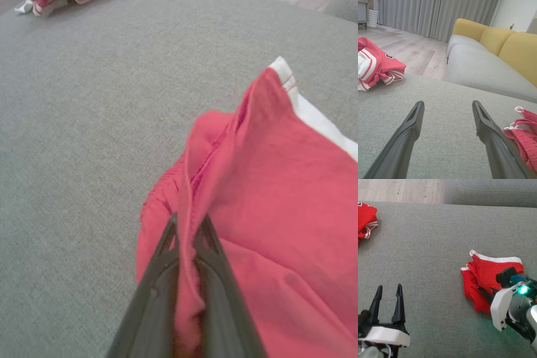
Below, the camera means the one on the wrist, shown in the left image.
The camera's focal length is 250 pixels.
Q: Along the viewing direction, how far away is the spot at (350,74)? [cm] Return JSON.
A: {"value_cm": 20.7}
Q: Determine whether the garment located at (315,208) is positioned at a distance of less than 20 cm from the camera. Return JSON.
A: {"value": true}
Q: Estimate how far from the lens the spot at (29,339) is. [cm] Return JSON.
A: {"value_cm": 15.3}
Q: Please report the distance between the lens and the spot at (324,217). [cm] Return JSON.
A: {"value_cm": 14.3}
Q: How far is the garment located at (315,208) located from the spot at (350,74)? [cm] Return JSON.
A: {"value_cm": 13.7}
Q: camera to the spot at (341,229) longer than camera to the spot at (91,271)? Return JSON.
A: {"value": false}
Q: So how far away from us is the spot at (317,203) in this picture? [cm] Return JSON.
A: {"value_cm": 14.8}
